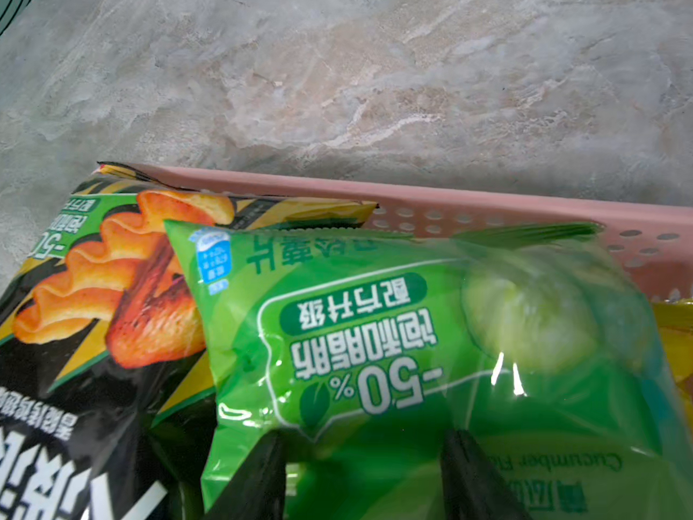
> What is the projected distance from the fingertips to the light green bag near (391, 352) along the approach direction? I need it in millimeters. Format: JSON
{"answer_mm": 5}
